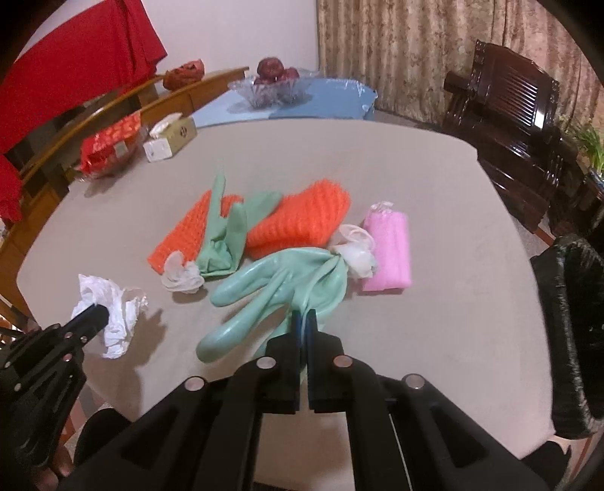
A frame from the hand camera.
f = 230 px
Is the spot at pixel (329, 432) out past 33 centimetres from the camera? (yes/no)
No.
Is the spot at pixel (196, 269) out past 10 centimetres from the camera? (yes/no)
Yes.
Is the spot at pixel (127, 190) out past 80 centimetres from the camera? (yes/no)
No.
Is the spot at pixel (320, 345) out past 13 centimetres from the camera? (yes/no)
No.
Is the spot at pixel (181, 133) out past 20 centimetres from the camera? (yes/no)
Yes.
